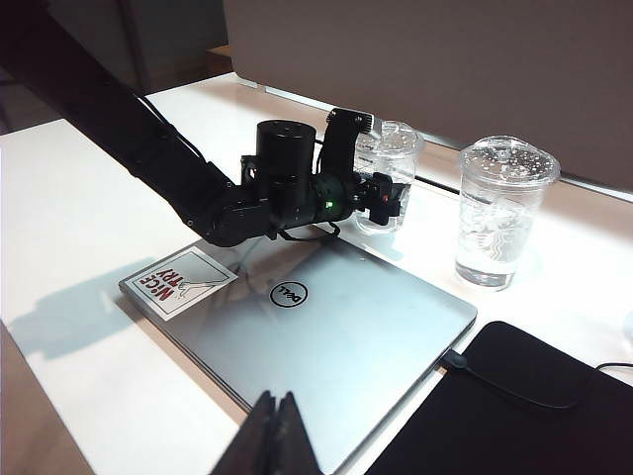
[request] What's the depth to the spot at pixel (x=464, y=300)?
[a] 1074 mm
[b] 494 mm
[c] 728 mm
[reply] b
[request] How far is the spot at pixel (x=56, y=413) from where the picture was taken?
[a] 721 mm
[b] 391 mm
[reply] b
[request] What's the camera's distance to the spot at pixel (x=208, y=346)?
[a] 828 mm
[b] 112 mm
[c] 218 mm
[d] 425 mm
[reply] d
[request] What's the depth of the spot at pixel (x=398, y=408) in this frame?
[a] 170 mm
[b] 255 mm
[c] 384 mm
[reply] c
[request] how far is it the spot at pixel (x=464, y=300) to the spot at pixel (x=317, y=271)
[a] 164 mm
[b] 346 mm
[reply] a
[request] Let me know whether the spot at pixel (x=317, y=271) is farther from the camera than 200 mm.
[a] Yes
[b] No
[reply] a
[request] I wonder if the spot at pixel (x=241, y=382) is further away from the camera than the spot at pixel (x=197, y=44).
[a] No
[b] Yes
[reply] a
